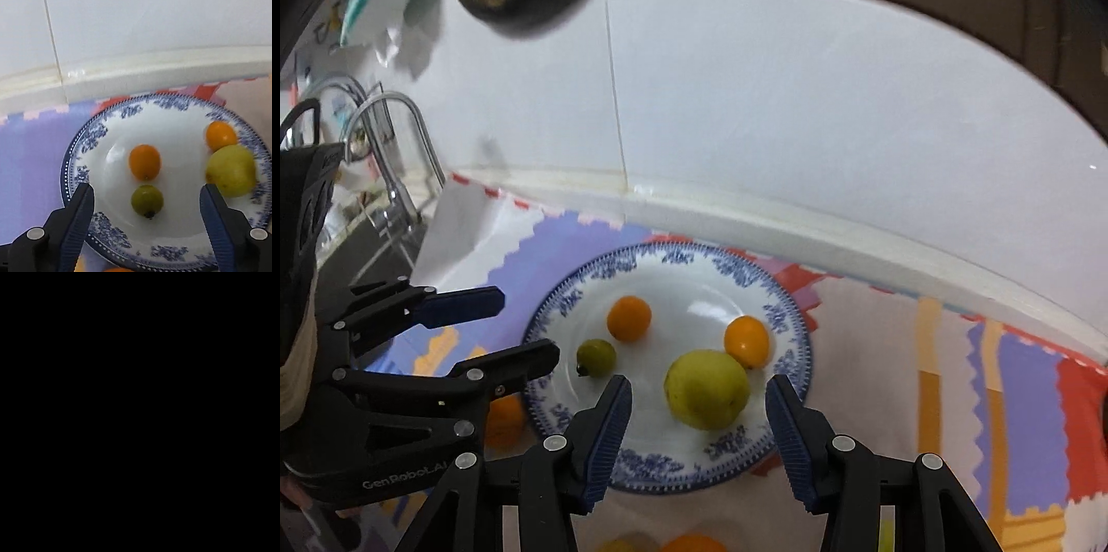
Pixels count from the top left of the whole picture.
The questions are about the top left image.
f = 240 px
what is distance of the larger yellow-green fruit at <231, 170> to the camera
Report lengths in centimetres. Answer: It's roughly 19.3 cm from the lens.
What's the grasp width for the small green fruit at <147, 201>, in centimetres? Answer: That'd be about 2.7 cm.
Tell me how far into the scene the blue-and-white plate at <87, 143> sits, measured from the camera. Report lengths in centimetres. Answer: Roughly 25.4 cm.
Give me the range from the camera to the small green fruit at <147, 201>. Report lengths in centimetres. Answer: About 19.3 cm.
